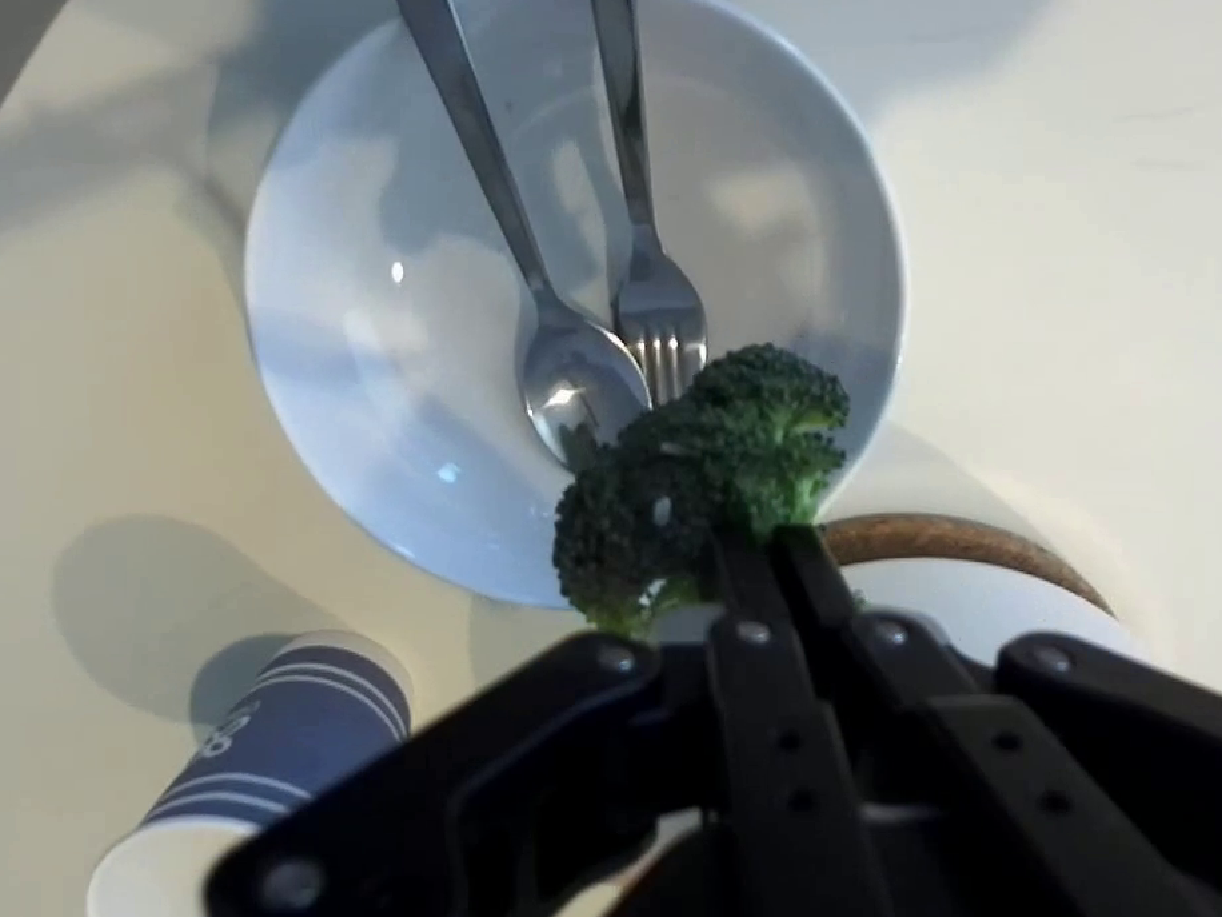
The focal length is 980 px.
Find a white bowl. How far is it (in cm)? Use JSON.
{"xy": [388, 295], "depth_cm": 29.6}
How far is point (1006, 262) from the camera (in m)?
0.30
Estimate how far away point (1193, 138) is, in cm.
28.4
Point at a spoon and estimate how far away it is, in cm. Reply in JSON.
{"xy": [578, 378], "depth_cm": 30.3}
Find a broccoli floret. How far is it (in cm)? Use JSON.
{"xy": [726, 462], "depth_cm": 16.1}
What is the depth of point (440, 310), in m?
0.30
